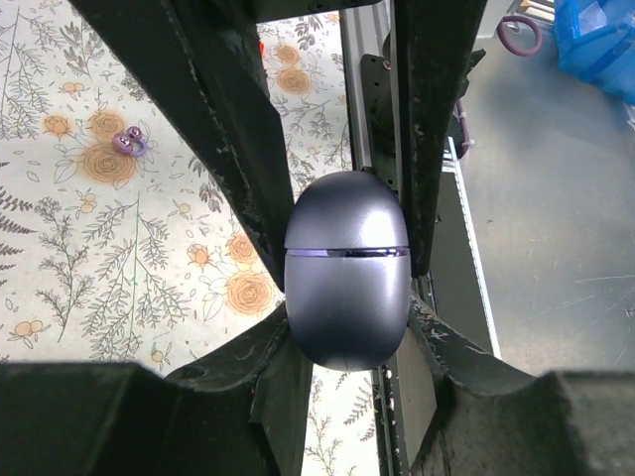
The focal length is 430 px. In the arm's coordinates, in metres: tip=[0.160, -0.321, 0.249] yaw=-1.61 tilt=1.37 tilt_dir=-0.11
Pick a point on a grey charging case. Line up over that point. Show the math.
Grey charging case: pixel (348, 268)
Spot straight below the gripper: (262, 392)
Offset right in the image: about -0.021 m, after correcting for the viewing angle (in raw pixels, the point is right of the landing spot)
Offset up in the image: about -0.018 m, after correcting for the viewing angle (in raw pixels, the point is above the landing spot)
Image right, in the arm's axes = (cos(yaw), sin(yaw)) = (cos(-1.61), sin(-1.61)) = (-0.039, -0.999)
Image up, in the arm's axes = (-sin(yaw), cos(yaw)) = (0.999, -0.039)
Move = offset right * image right + offset up * image up = -0.021 * (-0.039, -0.999) + (-0.018) * (0.999, -0.039) = (-0.017, 0.022) m
Target = tip + move = (0.160, -0.321) + (-0.017, 0.022) = (0.143, -0.299) m
Length of the move = sqrt((-0.017)^2 + 0.022^2) = 0.028 m
Lined up already (within 0.02 m)? 0.028 >= 0.02, so no
